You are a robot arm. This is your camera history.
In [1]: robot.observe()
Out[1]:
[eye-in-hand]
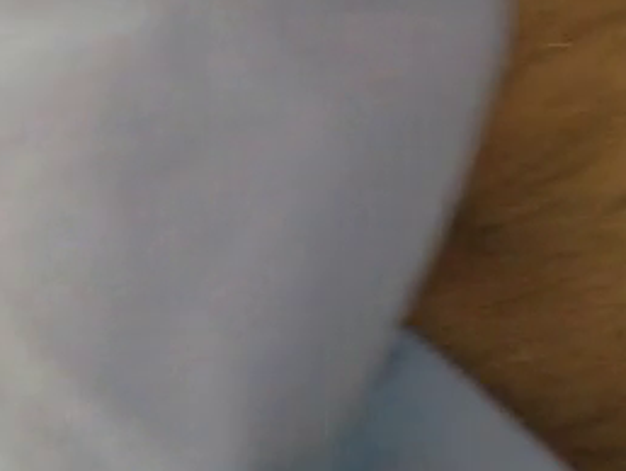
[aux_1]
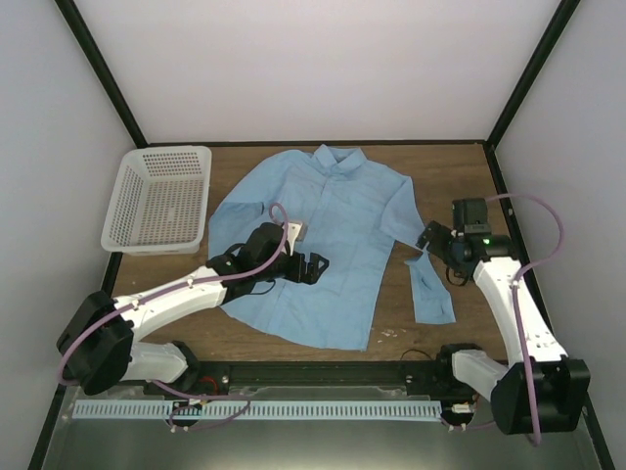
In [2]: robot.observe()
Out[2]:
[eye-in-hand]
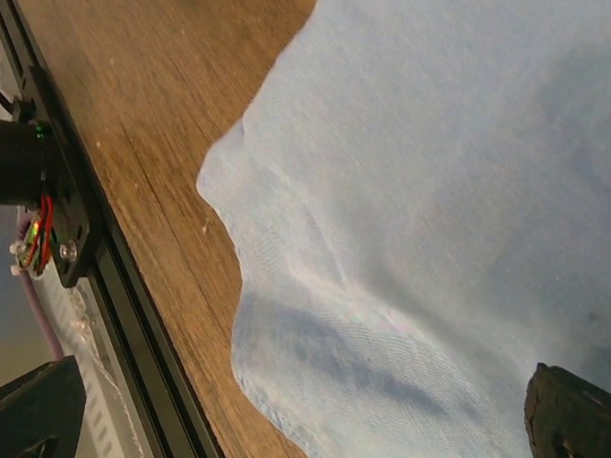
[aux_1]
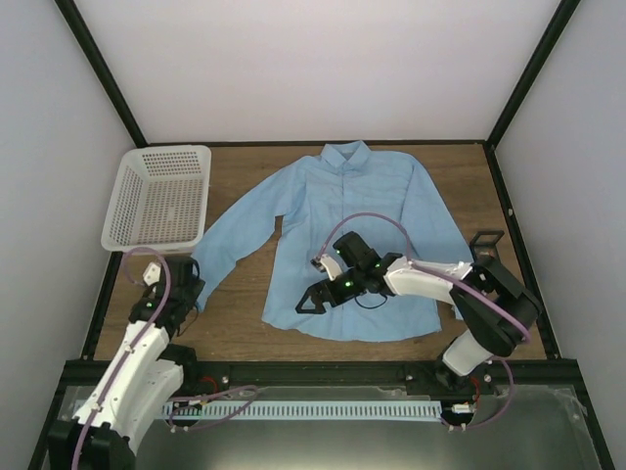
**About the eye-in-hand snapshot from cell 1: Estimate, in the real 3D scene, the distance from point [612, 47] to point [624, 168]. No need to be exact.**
about 28 millimetres

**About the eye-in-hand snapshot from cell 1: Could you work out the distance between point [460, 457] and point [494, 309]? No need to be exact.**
about 35 millimetres

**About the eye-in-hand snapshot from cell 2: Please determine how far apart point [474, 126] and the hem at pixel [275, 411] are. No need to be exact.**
about 127 millimetres

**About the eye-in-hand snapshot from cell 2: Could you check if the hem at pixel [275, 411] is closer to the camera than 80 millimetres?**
no

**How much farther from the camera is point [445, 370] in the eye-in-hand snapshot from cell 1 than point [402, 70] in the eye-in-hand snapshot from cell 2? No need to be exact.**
91 millimetres

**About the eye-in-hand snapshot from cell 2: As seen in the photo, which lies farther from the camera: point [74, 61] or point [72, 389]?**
point [74, 61]

